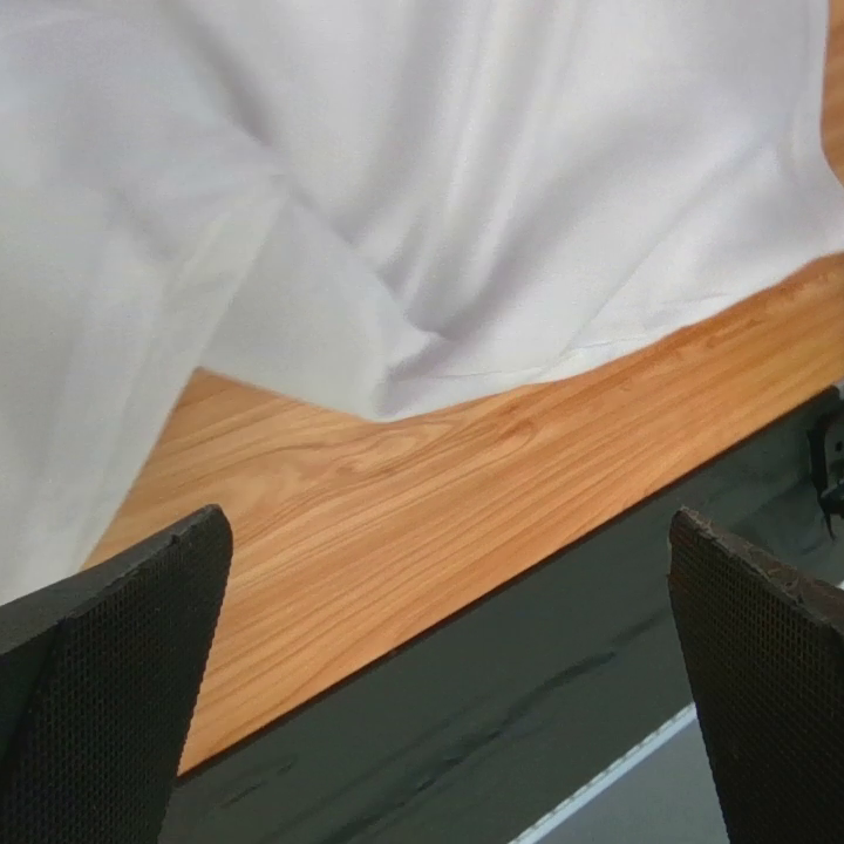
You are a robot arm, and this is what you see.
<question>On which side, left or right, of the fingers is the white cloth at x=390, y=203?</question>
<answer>left</answer>
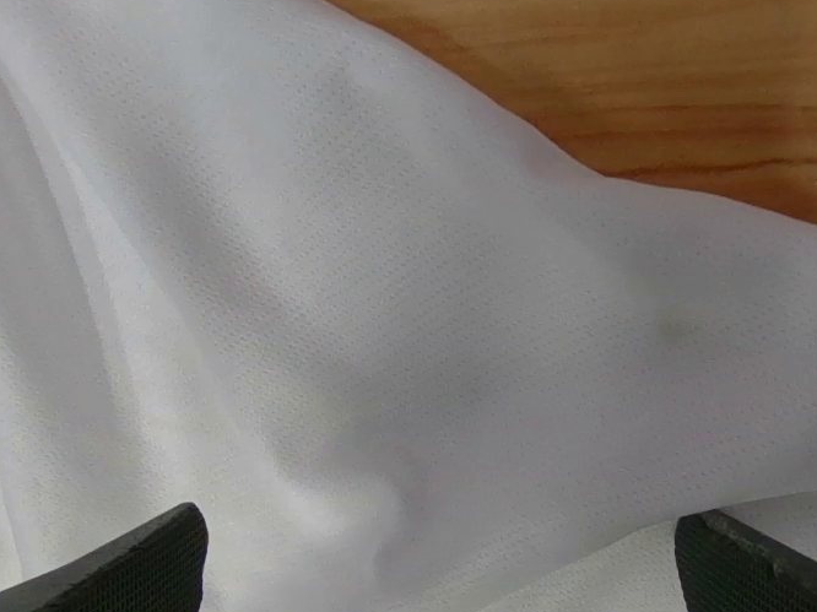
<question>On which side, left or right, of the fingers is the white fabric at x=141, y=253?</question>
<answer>left</answer>
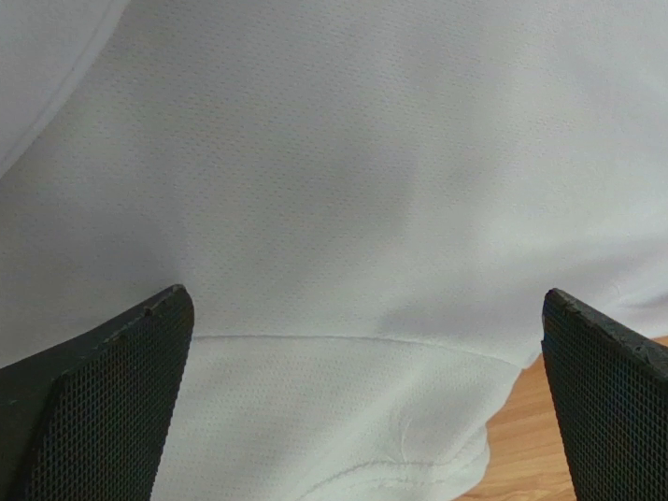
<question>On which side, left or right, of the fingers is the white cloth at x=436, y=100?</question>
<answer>right</answer>
